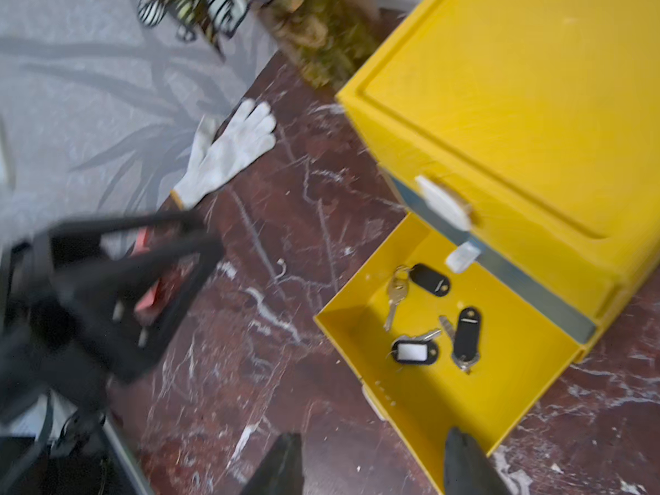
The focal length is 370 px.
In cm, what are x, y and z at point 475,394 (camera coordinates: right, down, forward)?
(13.6, 12.6, 33.6)

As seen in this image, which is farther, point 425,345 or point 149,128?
point 149,128

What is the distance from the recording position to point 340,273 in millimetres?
458

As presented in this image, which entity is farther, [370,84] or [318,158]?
[318,158]

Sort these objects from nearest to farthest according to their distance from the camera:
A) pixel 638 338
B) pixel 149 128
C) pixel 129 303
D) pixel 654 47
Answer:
pixel 654 47 < pixel 129 303 < pixel 638 338 < pixel 149 128

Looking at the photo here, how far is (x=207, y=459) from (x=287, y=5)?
465 mm

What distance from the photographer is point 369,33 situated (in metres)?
0.520

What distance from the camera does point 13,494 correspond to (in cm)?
41.3

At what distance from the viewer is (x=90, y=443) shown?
532mm

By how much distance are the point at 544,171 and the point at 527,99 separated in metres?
0.041

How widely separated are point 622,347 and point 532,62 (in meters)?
0.251

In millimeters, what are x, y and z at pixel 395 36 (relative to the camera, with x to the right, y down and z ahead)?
(43, -126, 230)

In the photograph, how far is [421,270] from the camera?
15.74 inches

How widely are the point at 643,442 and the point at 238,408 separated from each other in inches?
15.61

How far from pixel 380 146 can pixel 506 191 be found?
3.97 inches

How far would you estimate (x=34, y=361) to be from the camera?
0.608 feet

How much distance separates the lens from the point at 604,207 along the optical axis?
0.142 metres

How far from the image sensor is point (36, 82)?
0.568 meters

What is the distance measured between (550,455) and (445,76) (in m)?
0.293

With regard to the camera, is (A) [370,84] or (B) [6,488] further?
(B) [6,488]

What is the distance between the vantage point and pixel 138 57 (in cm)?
63.1

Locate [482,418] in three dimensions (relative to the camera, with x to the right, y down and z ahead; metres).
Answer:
(0.138, 0.143, 0.327)

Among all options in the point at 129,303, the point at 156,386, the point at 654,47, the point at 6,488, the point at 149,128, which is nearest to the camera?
the point at 654,47
